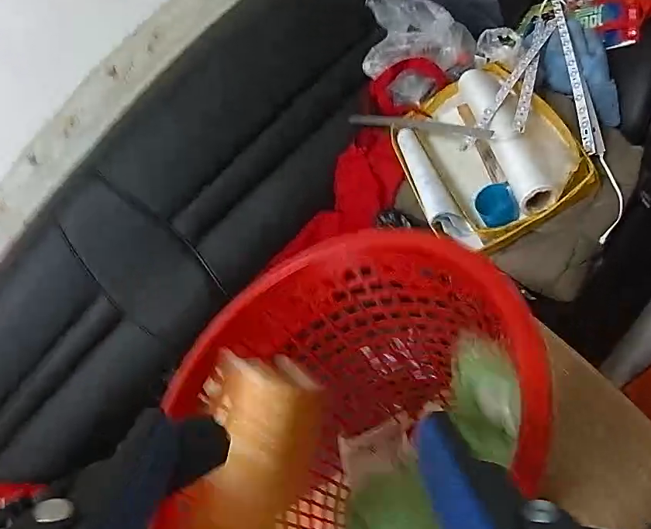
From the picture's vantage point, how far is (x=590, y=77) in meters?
0.611

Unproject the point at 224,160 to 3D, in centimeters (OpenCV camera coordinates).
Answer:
(-20.1, -21.1, 93.0)

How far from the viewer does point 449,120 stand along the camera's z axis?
0.730 m

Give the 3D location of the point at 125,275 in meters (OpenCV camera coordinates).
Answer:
(-0.405, 0.020, 0.912)

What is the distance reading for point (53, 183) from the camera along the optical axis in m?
1.038

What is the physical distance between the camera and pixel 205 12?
3.358 ft

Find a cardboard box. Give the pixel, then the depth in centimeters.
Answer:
(602, 441), 25.9 centimeters

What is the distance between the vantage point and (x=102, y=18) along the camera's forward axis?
3.079ft

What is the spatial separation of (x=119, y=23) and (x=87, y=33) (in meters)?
0.082

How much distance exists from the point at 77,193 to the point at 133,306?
0.900 ft

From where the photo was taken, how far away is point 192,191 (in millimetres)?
925

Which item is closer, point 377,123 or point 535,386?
point 535,386

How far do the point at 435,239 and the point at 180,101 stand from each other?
2.765 feet

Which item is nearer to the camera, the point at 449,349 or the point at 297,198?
the point at 449,349

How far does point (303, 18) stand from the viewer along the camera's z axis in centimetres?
90.9

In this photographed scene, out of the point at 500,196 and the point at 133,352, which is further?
the point at 133,352

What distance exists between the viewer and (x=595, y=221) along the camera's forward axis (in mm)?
533

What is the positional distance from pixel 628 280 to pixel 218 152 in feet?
2.530
